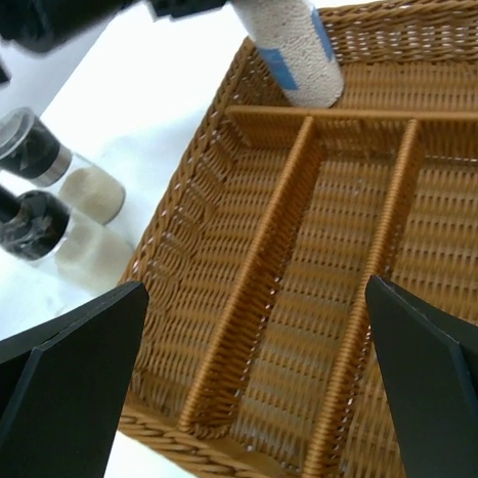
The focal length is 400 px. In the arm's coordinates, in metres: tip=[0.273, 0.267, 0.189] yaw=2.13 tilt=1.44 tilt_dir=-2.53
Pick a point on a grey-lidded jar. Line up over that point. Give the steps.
Grey-lidded jar: at (19, 145)
Where the gripper would land: (350, 378)
Gap right in the picture ≈ -0.243 m
Gap up in the picture ≈ 0.194 m
Picture right, in the arm's axes = (cos(yaw), sin(yaw)) = (cos(2.13), sin(2.13)) = (-0.531, 0.848)
Picture up, in the arm's axes = (-sin(yaw), cos(yaw)) = (-0.848, -0.531)
Move = gap right × picture right + gap up × picture up = -0.243 × (-0.531, 0.848) + 0.194 × (-0.848, -0.531) = (-0.035, -0.309) m
New position = tip + move = (0.273, 0.267) + (-0.035, -0.309) = (0.238, -0.042) m
Length of the move = √((-0.035)² + (-0.309)²) = 0.311 m
Lined up already (within 0.02 m)? 0.311 ≥ 0.02, so no
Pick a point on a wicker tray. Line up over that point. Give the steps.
Wicker tray: at (438, 180)
Where the gripper would land: (350, 378)
Gap right in the picture ≈ 0.089 m
Gap up in the picture ≈ 0.142 m
Picture right, in the arm's axes = (cos(yaw), sin(yaw)) = (cos(2.13), sin(2.13)) = (-0.531, 0.848)
Picture up, in the arm's axes = (-sin(yaw), cos(yaw)) = (-0.848, -0.531)
Move = gap right × picture right + gap up × picture up = 0.089 × (-0.531, 0.848) + 0.142 × (-0.848, -0.531) = (-0.168, 0.000) m
New position = tip + move = (0.273, 0.267) + (-0.168, 0.000) = (0.105, 0.267) m
Length of the move = √((-0.168)² + 0.000²) = 0.168 m
Lined up already (within 0.02 m)? 0.168 ≥ 0.02, so no
